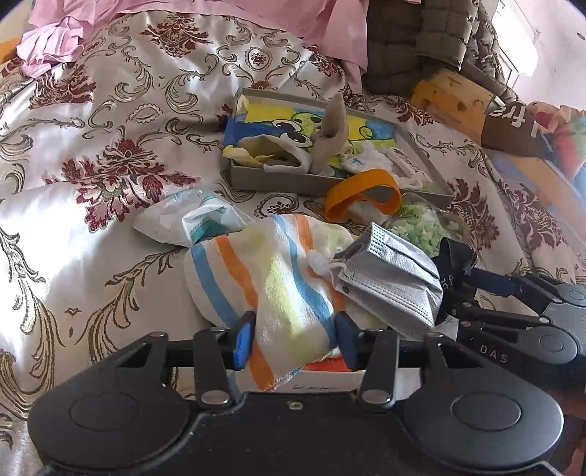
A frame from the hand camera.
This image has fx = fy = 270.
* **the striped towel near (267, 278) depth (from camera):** 156 mm
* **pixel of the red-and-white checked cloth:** No red-and-white checked cloth visible
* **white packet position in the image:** (183, 219)
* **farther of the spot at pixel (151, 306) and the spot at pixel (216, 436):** The spot at pixel (151, 306)
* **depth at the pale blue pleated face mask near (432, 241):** No pale blue pleated face mask in view
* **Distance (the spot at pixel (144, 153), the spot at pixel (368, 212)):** 290 mm
